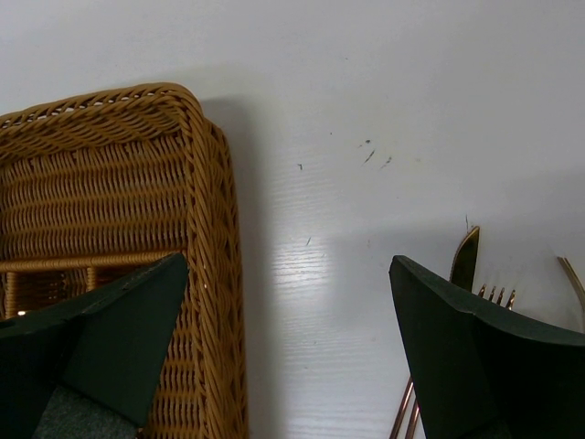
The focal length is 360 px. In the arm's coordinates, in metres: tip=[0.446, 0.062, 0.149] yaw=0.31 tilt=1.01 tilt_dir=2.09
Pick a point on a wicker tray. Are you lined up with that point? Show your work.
Wicker tray: at (116, 180)
Where the gripper would land, going straight down: (346, 259)
Gap right in the image ≈ -0.209 m
Gap up in the image ≈ 0.069 m
Image right, in the arm's axes = (cos(yaw), sin(yaw)) = (cos(0.31), sin(0.31)) = (0.952, 0.305)
Image up, in the arm's axes = (-sin(yaw), cos(yaw)) = (-0.305, 0.952)
Move = gap right × image right + gap up × image up = -0.209 × (0.952, 0.305) + 0.069 × (-0.305, 0.952) = (-0.220, 0.002) m
New position = tip + move = (0.446, 0.062) + (-0.220, 0.002) = (0.226, 0.064) m
Length of the move = √((-0.220)² + 0.002²) = 0.220 m
Lined up (within 0.02 m)? 0.220 ≥ 0.02, so no
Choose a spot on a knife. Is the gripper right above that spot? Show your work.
Knife: at (462, 276)
Where the gripper would land, going straight down: (346, 259)
Gap right in the image ≈ 0.080 m
Gap up in the image ≈ -0.011 m
Image right, in the arm's axes = (cos(yaw), sin(yaw)) = (cos(0.31), sin(0.31)) = (0.952, 0.305)
Image up, in the arm's axes = (-sin(yaw), cos(yaw)) = (-0.305, 0.952)
Move = gap right × image right + gap up × image up = 0.080 × (0.952, 0.305) + (-0.011) × (-0.305, 0.952) = (0.080, 0.014) m
New position = tip + move = (0.446, 0.062) + (0.080, 0.014) = (0.526, 0.076) m
Length of the move = √(0.080² + 0.014²) = 0.081 m
Lined up (within 0.02 m)? 0.081 ≥ 0.02, so no
